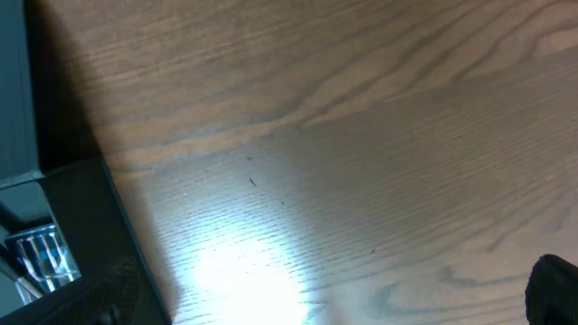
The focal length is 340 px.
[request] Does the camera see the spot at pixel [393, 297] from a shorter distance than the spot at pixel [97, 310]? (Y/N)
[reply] N.
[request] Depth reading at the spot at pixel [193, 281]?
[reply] Approximately 33.0 cm.
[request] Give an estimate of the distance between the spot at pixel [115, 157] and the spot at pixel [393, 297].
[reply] Approximately 30.4 cm.
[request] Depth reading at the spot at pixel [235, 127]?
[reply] Approximately 30.3 cm.
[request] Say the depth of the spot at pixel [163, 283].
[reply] Approximately 32.9 cm.
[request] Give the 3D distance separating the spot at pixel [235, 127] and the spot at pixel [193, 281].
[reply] Approximately 15.7 cm.
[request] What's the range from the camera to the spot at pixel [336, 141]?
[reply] Approximately 31.1 cm.
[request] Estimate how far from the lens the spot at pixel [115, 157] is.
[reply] Approximately 30.3 cm.
